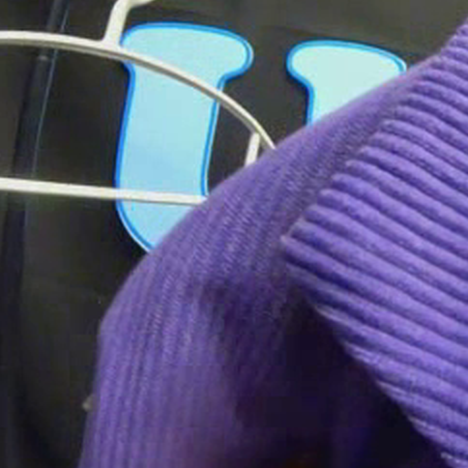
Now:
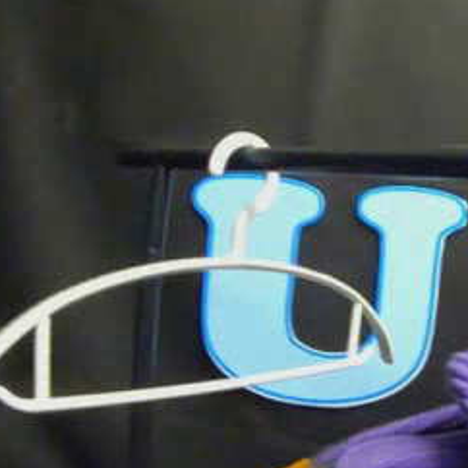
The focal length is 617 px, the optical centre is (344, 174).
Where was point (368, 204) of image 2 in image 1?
[299, 58]
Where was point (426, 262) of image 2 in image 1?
hidden
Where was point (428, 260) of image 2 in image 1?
hidden
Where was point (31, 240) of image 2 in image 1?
out of view
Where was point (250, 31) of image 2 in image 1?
out of view
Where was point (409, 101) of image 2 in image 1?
out of view
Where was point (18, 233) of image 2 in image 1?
out of view
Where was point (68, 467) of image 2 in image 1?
out of view
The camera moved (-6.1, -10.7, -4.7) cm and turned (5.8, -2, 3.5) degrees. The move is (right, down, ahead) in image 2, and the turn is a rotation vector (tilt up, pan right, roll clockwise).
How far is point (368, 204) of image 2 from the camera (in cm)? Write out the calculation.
In image 1: (299, 58)
Lens distortion: too large to triangulate
Depth by eye ≈ 71.1 cm
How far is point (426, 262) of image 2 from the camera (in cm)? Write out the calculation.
In image 1: hidden, so can't triangulate
Depth by eye ≈ 69.4 cm
